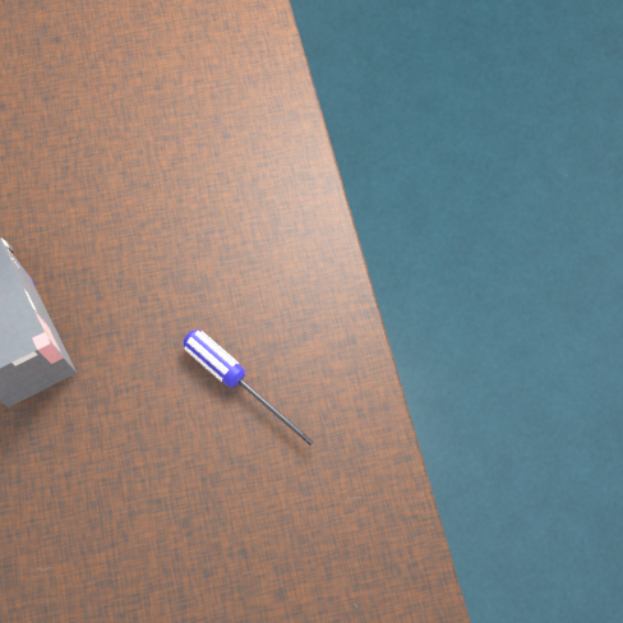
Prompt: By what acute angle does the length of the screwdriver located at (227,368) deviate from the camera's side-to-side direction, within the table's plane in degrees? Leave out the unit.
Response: 41

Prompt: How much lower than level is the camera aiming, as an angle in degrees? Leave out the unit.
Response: 68

